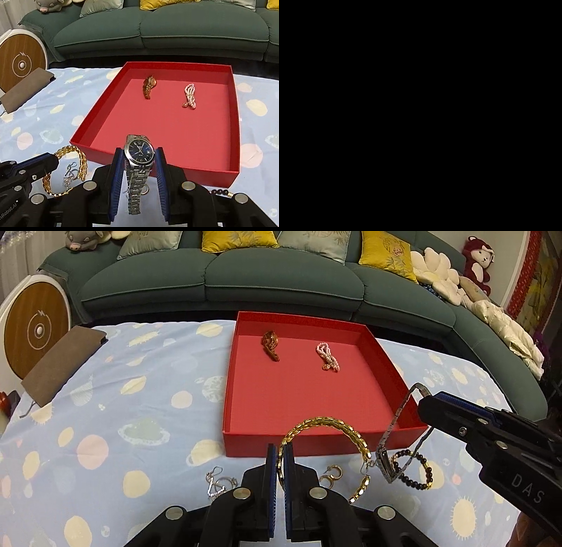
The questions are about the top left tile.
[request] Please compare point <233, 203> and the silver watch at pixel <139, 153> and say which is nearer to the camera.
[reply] It's point <233, 203>.
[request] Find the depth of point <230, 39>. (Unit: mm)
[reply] 726 millimeters, roughly.
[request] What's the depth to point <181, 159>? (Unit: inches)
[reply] 10.0 inches.
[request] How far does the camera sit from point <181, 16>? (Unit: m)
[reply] Around 0.829 meters.
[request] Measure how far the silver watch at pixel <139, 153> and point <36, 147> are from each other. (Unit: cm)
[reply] Straight line: 30.3 centimeters.
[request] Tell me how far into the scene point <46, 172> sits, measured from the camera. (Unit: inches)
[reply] Around 6.1 inches.
